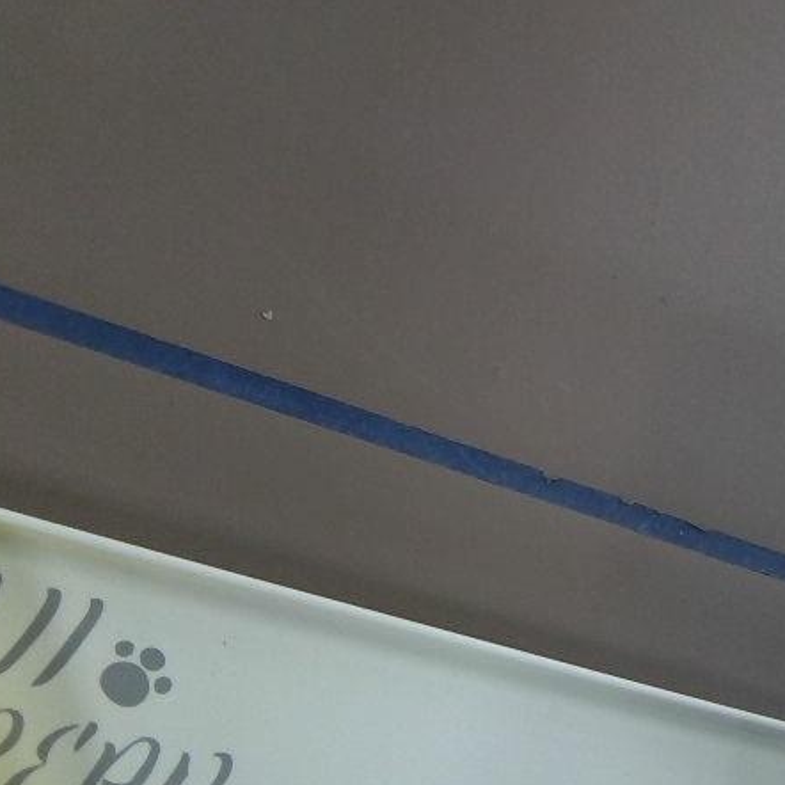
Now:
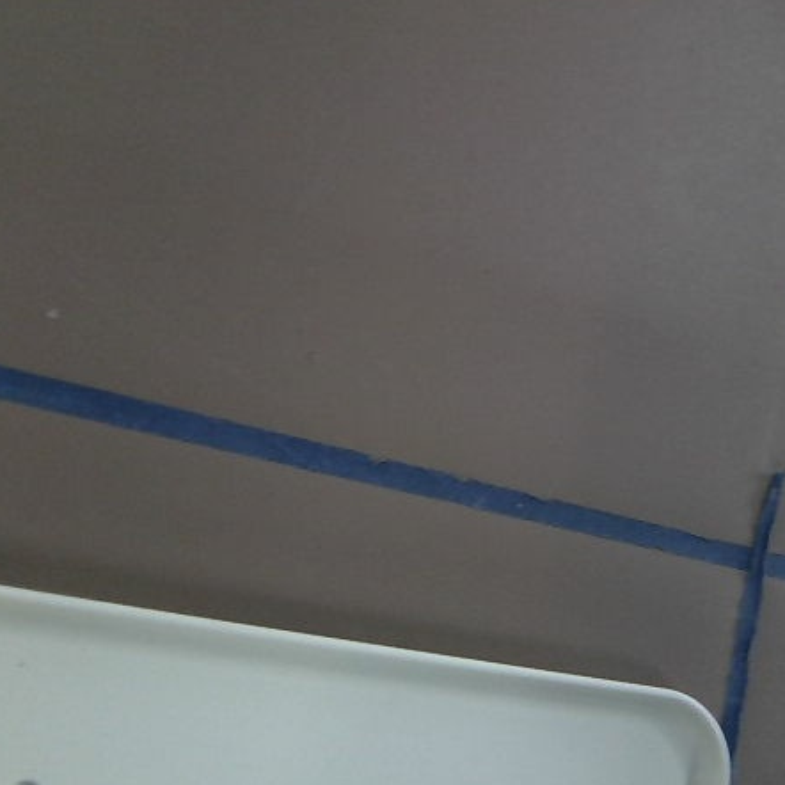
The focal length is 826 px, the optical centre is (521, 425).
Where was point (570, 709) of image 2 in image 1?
[717, 740]
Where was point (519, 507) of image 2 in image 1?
[680, 534]
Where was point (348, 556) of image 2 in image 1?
[519, 568]
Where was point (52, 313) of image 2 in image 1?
[271, 315]
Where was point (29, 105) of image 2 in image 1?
[264, 119]
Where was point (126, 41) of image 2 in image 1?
[353, 63]
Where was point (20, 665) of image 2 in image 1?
[219, 644]
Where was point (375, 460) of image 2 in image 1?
[549, 477]
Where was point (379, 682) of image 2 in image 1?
[539, 694]
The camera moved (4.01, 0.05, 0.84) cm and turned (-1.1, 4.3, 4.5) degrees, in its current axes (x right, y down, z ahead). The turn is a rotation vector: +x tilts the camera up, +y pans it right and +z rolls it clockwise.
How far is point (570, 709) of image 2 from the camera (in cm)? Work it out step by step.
Match in image 1: (717, 740)
Lens distortion: small
Without the rotation = (717, 740) rotated by (1.1, -4.3, -4.5) degrees = (674, 704)
Disparity in x = 674 - 570 = 104 px
Pixels from centre = 674 - 521 = 153 px
Depth = (focal length * move right - pixels from centre * move ahead) / disparity = (826 * 4.01 - 153 * 0.84) / 104 = (3312.26 - 128.52) / 104 = 3183.74 / 104 = 30.6 cm
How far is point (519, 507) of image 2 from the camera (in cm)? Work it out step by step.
Match in image 1: (680, 534)
Lens distortion: small
Without the rotation = (680, 534) rotated by (1.1, -4.3, -4.5) degrees = (624, 507)
Disparity in x = 624 - 519 = 105 px
Pixels from centre = 624 - 521 = 103 px
Depth = (focal length * move right - pixels from centre * move ahead) / disparity = (826 * 4.01 - 103 * 0.84) / 105 = (3312.26 - 86.52) / 105 = 3225.74 / 105 = 30.7 cm
